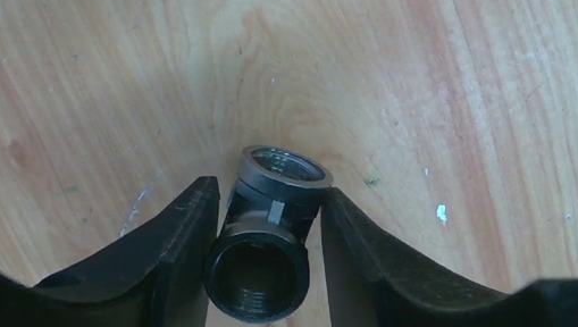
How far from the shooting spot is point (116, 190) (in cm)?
16.2

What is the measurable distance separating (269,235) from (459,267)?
0.263 feet

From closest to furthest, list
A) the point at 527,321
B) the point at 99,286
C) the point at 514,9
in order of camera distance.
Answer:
1. the point at 527,321
2. the point at 99,286
3. the point at 514,9

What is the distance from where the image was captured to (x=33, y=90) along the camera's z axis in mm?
152

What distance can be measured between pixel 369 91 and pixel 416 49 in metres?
0.02

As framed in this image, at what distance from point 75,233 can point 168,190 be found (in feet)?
0.12

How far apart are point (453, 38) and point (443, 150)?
0.115 ft

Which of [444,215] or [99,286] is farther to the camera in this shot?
[444,215]

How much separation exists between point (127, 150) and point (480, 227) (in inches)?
4.67

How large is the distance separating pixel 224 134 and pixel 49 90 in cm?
5.7

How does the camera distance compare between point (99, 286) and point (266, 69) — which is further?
point (266, 69)

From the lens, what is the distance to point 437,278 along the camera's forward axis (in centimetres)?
8.0

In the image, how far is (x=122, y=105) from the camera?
0.15 meters

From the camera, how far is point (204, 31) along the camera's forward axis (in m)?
0.14

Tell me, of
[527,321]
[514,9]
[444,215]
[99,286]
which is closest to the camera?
[527,321]

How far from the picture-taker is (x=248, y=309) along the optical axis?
0.12 meters

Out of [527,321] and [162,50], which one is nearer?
[527,321]

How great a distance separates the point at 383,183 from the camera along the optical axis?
160mm

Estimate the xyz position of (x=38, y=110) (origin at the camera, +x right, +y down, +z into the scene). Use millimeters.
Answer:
(-81, -17, 154)

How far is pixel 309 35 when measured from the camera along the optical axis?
145 millimetres

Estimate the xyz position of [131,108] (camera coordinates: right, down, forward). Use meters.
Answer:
(-0.050, -0.018, 0.153)

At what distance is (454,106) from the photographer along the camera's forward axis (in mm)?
151

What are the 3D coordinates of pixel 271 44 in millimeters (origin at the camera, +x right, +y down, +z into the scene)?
(-5, -36, 146)
